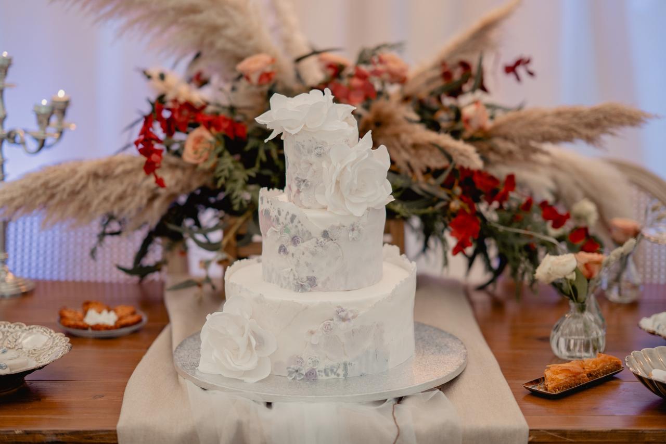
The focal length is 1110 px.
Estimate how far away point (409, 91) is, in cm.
186.9
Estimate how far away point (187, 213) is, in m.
1.810
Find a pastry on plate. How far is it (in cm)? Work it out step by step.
Position in the image: (99, 317)
Edges: (60, 317), (141, 316)
Size in pixels = sqrt((141 - 60)^2 + (317 - 316)^2) = 81 px
Physical size: about 12.2 cm
Distance = focal length * physical size / size in pixels = 1110 * 12.2 / 81 = 167.2 cm
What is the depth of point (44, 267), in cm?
212.9
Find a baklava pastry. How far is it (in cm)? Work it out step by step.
Position in the image: (564, 376)
Edges: (544, 380), (586, 372)
Size in pixels = sqrt((586 - 544)^2 + (380 - 372)^2) = 43 px
Physical size: about 5.4 cm
Distance = focal length * physical size / size in pixels = 1110 * 5.4 / 43 = 139.4 cm
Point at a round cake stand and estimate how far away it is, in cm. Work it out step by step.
Position in the image: (357, 389)
Edges: (183, 377), (465, 365)
Size in pixels = sqrt((465 - 183)^2 + (377 - 365)^2) = 282 px
Physical size: about 34.6 cm
Distance = focal length * physical size / size in pixels = 1110 * 34.6 / 282 = 136.2 cm
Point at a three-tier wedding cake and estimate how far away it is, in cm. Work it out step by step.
Position in the image: (316, 261)
Edges: (300, 379), (330, 93)
Size in pixels = sqrt((330 - 300)^2 + (379 - 93)^2) = 288 px
Physical size: about 35.7 cm
Distance = focal length * physical size / size in pixels = 1110 * 35.7 / 288 = 137.6 cm
